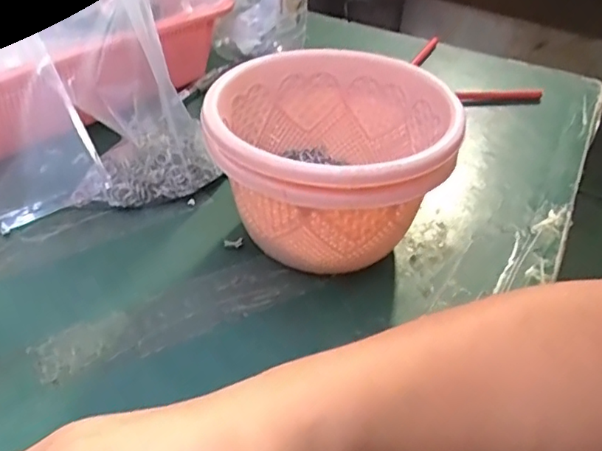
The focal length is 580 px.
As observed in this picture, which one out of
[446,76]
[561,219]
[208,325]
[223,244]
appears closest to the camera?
[208,325]

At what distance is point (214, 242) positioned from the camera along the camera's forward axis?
0.39m

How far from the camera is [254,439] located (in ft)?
0.62

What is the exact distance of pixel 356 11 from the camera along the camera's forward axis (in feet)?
6.85

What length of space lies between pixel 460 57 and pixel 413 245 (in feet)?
1.05

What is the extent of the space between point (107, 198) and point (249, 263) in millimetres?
116

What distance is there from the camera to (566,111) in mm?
540

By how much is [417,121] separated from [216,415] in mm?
248

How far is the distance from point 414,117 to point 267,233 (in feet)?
0.41

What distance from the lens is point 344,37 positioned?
0.69 metres

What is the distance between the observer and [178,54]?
483mm

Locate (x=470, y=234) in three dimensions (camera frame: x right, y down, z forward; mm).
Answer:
(119, 6, 405)

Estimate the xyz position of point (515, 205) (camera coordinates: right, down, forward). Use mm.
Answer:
(161, -15, 433)

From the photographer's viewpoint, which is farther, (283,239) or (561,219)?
(561,219)

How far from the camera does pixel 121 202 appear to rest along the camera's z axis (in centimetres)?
40.5

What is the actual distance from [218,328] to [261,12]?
37.7 centimetres

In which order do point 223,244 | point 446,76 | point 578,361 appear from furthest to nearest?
point 446,76 → point 223,244 → point 578,361

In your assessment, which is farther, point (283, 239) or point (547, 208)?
point (547, 208)

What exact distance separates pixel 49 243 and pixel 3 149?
0.08 meters

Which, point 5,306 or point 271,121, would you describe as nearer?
point 5,306

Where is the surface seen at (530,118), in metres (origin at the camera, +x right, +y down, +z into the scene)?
(0.214, -0.100, 0.537)

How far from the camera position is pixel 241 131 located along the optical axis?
383mm

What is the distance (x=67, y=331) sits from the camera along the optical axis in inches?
12.87
